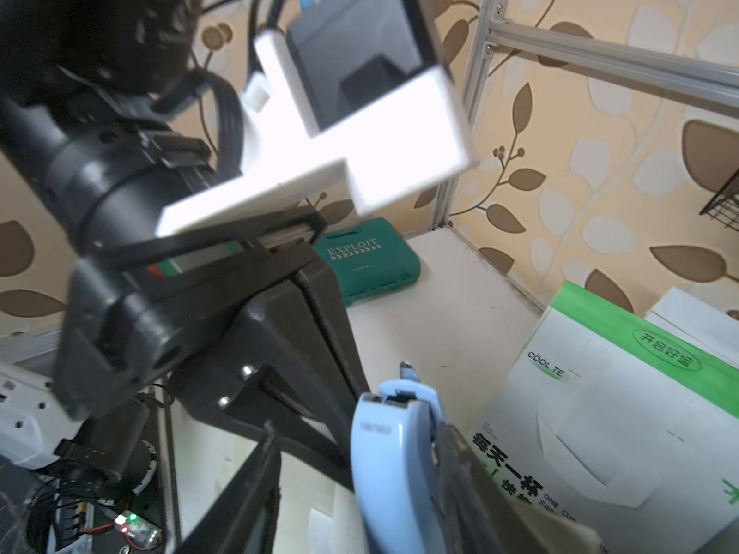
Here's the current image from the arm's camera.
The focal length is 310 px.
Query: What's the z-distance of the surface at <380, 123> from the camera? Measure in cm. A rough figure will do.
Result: ~7 cm
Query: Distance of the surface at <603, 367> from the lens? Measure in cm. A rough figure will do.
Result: ~33 cm
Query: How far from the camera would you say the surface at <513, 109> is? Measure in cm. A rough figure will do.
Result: ~62 cm
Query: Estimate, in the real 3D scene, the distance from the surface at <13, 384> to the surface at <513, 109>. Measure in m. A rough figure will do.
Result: ~0.80 m
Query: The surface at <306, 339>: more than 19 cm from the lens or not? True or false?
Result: false
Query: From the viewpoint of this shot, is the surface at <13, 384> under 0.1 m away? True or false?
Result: false
